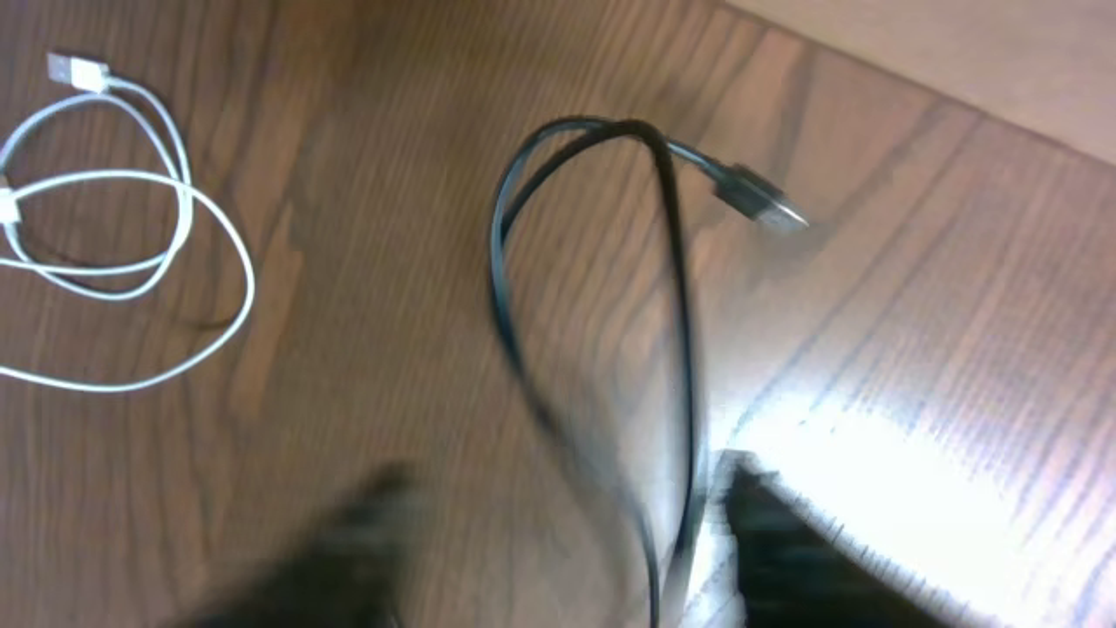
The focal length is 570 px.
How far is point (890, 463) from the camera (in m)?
0.277
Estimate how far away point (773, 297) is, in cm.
26.7
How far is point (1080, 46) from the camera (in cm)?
23.8
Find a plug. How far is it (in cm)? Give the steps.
Location: (72, 70)
Edge pixels: (47, 68), (107, 78)
Apparent size = √((107 − 47)² + (78 − 68)²) = 61 px
Physical size ≈ 3.0 cm
Distance = focal length × physical size ÷ apparent size = 570 × 3.0 ÷ 61 = 28.0 cm
